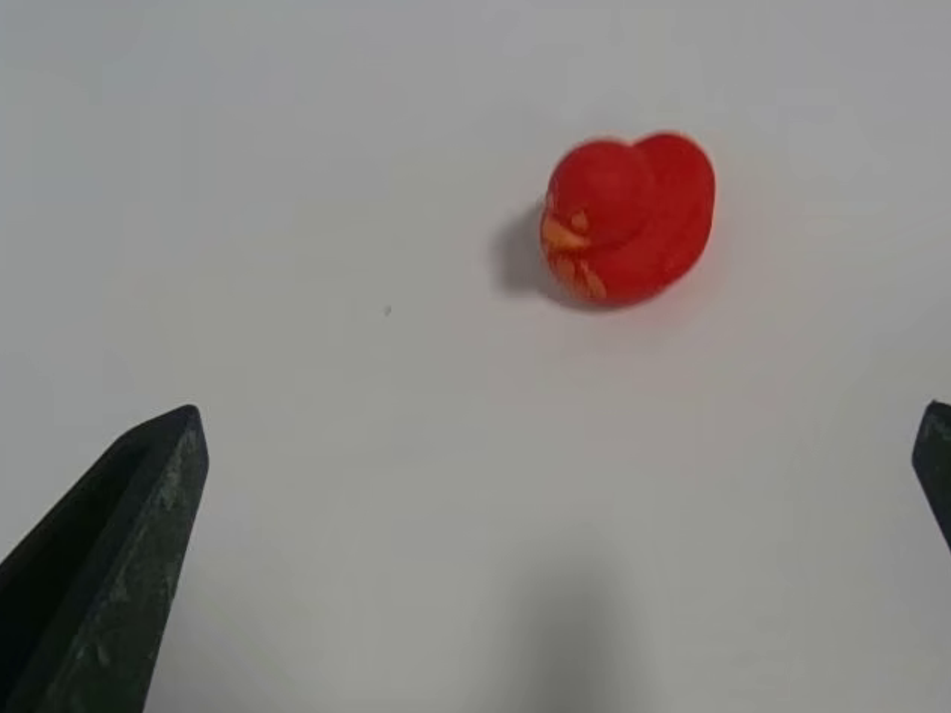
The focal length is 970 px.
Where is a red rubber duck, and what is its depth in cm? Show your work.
Pixel: (631, 217)
Opposite edges: (539, 219), (712, 219)
Apparent size = 712 - 539 = 173 px
Physical size: about 4.5 cm
Depth = focal length * physical size / apparent size = 970 * 4.5 / 173 = 25.2 cm
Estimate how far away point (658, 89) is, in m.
0.295
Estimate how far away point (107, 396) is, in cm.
27.8
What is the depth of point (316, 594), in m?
0.239
